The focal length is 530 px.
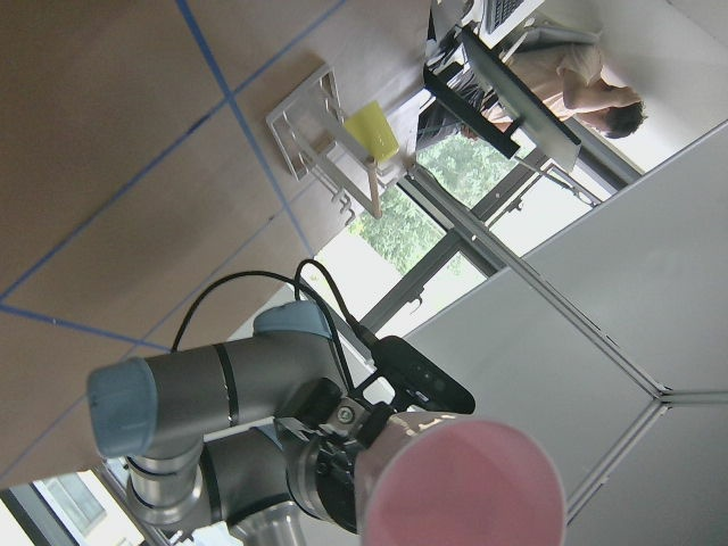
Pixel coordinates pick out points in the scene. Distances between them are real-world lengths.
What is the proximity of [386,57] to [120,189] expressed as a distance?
1.717 ft

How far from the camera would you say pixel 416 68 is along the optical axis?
3.546ft

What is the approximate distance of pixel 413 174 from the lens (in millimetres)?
1514

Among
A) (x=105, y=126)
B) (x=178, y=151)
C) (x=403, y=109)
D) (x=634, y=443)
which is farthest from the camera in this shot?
(x=634, y=443)

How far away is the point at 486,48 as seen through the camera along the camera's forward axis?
3.302 ft

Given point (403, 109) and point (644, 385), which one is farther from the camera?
point (644, 385)

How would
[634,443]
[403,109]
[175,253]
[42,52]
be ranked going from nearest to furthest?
[42,52], [175,253], [403,109], [634,443]

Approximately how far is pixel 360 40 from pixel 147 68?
38.5 centimetres

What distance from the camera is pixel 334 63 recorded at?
83.7 cm

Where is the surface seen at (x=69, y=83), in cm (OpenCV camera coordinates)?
(-28.7, -18.7, 51.3)

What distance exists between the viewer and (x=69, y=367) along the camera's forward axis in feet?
3.018

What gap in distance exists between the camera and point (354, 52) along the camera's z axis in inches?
33.73

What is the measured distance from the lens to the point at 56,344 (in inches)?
32.83

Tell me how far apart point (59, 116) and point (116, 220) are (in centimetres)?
20.8

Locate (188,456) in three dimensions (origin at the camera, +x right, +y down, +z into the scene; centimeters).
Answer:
(-17.8, 18.3, 53.5)

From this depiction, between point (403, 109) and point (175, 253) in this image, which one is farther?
point (403, 109)

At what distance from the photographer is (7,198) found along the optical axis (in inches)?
21.96

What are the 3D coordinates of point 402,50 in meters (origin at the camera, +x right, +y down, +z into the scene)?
(0.069, -0.415, 0.972)

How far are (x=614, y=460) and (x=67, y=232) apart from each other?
128.8 cm

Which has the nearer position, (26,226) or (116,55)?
(116,55)

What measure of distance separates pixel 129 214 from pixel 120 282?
159 mm

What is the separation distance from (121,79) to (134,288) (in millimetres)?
422

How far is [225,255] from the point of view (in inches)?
41.61
